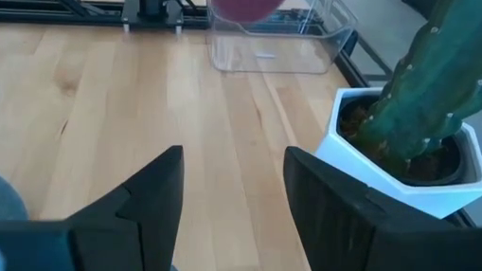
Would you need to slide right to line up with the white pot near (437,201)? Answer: yes
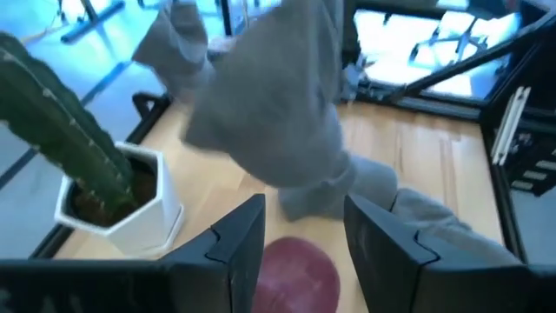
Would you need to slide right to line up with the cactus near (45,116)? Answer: no
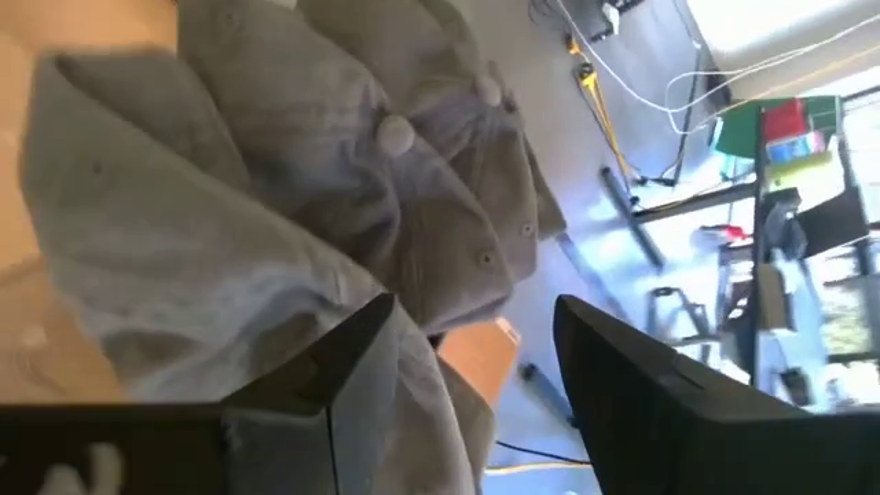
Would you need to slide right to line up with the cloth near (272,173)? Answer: no
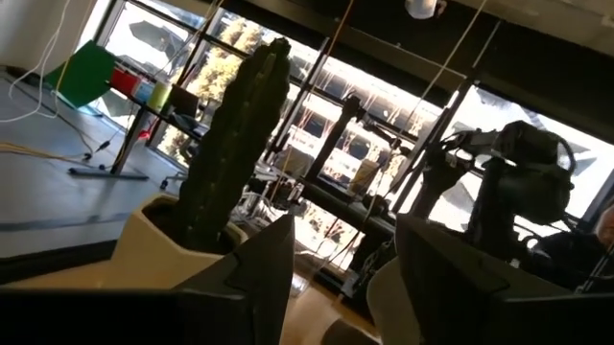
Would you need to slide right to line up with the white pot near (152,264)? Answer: no
